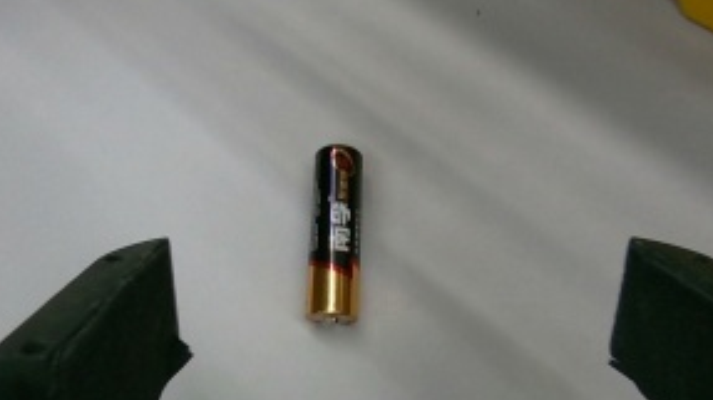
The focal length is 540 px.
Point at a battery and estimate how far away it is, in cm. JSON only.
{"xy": [339, 160], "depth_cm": 15.4}
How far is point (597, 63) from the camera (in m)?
0.173
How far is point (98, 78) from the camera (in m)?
0.185
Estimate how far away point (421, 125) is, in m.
0.169
